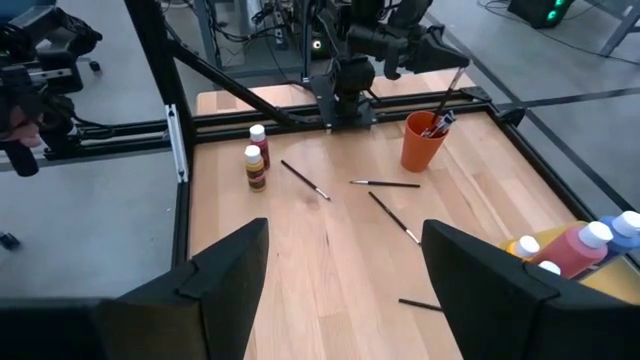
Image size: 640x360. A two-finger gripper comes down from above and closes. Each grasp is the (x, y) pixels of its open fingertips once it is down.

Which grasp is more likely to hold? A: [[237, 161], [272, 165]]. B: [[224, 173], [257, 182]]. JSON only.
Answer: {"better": "A", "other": "misses"}

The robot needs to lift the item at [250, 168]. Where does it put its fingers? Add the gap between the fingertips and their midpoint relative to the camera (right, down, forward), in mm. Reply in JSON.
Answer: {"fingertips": [[240, 165], [267, 161]], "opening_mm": 49, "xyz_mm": [-116, -25, 590]}

